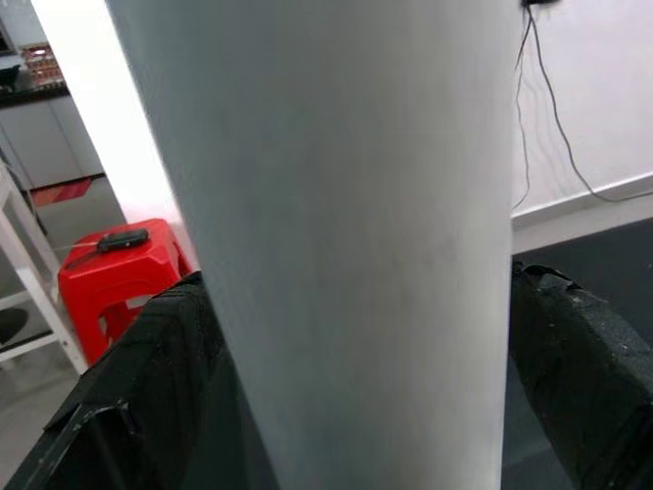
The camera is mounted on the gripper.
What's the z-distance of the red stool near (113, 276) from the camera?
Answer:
96.6 cm, roughly.
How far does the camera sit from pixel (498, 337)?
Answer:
About 6.7 cm.
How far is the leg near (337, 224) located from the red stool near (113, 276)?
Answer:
About 104.7 cm.
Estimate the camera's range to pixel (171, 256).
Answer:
Maybe 104.1 cm.
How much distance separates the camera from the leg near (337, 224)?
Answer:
Close to 5.0 cm.
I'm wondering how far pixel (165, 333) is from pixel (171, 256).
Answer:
Roughly 103.6 cm in a straight line.
